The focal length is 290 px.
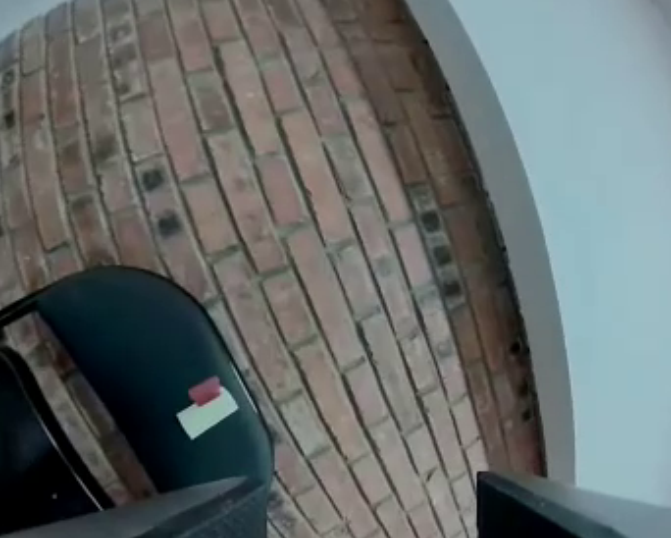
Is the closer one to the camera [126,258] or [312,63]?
[126,258]

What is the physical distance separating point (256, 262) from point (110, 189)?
0.811 feet

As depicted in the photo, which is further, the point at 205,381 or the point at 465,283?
the point at 465,283

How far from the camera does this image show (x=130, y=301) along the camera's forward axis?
0.343m

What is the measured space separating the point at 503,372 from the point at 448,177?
0.408 m

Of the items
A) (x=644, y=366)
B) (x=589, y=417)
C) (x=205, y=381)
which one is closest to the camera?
(x=205, y=381)

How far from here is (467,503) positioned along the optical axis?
49.5 cm

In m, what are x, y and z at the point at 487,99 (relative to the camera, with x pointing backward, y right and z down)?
(-0.418, 0.228, -0.278)

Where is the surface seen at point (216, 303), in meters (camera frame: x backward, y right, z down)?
(-0.421, -0.172, 0.046)

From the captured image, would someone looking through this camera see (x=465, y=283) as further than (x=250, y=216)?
Yes

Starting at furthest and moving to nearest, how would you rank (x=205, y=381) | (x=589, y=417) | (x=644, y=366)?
(x=644, y=366), (x=589, y=417), (x=205, y=381)

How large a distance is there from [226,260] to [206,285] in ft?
0.151

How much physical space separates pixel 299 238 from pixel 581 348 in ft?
1.731

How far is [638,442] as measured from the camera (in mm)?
497

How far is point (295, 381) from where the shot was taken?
17.16 inches

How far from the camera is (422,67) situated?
540 mm

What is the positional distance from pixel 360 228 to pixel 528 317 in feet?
1.146

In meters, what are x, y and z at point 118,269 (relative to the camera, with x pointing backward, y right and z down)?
(-0.350, -0.279, -0.009)

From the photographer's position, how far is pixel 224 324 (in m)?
0.420

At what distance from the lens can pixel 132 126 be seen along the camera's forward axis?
41.2 cm

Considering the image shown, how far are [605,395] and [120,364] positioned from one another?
2.819 feet

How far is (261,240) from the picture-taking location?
443mm

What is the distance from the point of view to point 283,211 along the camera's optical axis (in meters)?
0.456
